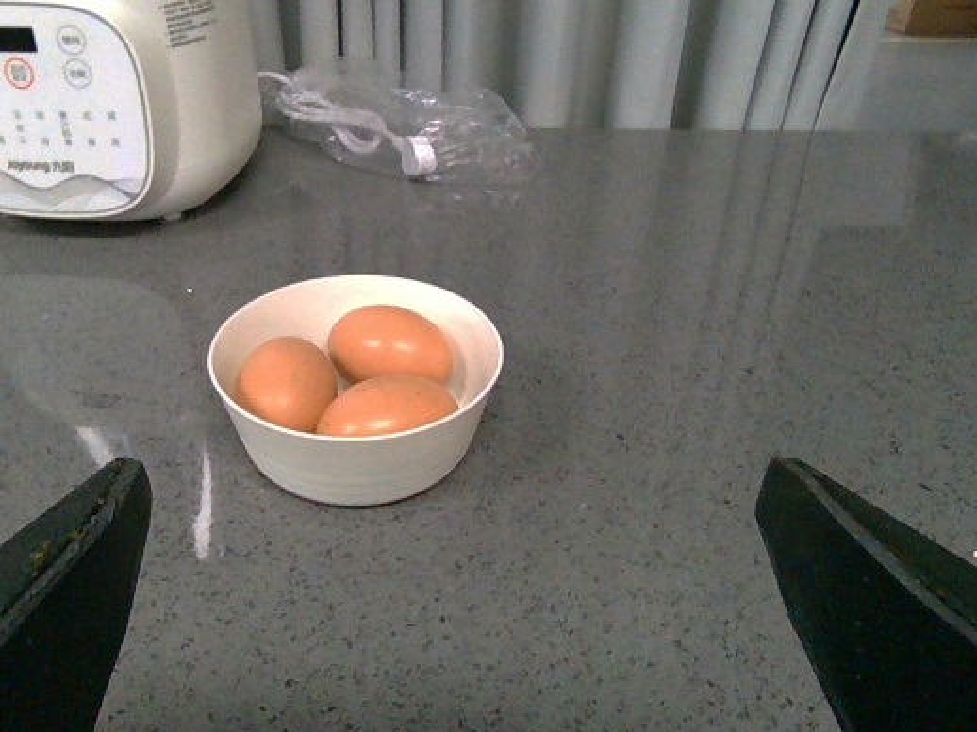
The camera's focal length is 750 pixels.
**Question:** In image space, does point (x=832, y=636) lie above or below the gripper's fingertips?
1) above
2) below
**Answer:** 2

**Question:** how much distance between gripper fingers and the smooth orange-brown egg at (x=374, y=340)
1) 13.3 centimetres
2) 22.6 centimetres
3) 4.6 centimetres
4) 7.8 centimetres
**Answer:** 2

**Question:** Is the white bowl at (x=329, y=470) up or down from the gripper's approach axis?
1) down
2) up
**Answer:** 1

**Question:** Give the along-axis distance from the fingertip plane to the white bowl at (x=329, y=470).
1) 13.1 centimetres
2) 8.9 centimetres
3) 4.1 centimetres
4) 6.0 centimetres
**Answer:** 1

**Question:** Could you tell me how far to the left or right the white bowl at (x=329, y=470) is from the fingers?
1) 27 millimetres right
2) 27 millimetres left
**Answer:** 2

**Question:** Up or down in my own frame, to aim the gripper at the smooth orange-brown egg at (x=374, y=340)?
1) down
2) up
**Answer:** 1

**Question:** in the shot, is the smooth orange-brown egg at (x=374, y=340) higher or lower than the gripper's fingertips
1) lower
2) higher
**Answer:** 2

